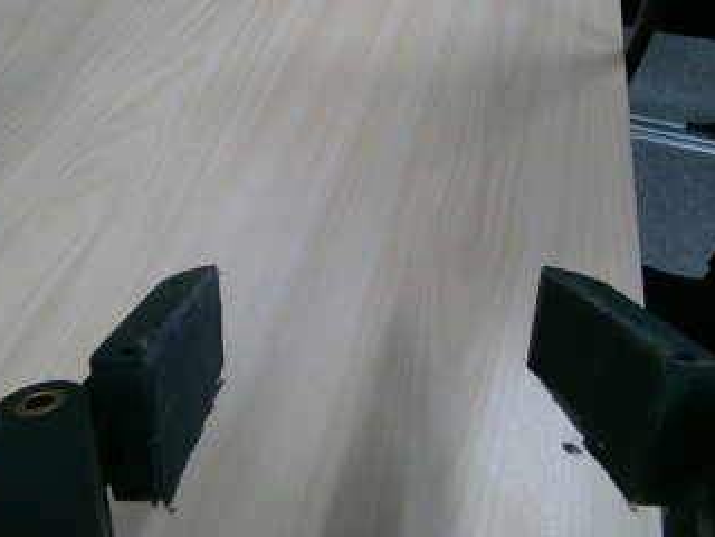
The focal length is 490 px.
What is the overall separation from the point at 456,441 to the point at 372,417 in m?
0.03

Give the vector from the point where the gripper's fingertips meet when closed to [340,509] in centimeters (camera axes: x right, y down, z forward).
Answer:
(-1.0, 6.7, 3.4)

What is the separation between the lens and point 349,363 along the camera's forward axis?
17.3cm

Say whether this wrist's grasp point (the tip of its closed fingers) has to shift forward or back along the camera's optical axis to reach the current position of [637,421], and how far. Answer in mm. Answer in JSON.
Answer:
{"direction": "back", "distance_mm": 39}

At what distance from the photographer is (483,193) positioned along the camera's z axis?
0.733ft

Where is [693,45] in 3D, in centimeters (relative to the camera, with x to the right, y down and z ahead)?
(99.8, -66.2, 147.9)

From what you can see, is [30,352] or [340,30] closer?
[30,352]

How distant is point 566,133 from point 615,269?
0.275ft

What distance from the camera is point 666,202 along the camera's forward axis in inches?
44.42

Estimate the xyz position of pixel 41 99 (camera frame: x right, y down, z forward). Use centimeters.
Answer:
(-16.8, -9.0, 24.7)

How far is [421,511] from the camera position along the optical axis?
0.15 m

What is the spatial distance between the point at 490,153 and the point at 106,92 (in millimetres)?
203

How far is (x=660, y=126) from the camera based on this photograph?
1.27 metres

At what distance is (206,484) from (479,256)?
5.24 inches

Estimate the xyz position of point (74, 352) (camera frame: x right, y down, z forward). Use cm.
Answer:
(-10.3, 3.0, 16.9)

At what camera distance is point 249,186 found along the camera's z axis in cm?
21.9

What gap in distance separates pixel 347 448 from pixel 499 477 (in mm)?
49

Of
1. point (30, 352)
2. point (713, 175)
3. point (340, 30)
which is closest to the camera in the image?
point (30, 352)

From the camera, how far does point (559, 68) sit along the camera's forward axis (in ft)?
0.93

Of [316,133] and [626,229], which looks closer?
[626,229]

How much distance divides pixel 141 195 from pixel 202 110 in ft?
0.20

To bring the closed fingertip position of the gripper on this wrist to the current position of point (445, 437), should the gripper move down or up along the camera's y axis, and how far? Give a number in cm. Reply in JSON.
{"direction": "down", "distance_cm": 4.9}

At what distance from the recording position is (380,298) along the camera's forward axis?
0.620 feet

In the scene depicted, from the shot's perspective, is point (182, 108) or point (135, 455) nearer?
point (135, 455)

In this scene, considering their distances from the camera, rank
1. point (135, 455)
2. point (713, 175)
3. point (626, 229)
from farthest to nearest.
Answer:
1. point (713, 175)
2. point (626, 229)
3. point (135, 455)

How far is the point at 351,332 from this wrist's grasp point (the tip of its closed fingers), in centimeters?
7.0

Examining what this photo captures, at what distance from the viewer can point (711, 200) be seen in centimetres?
113.8
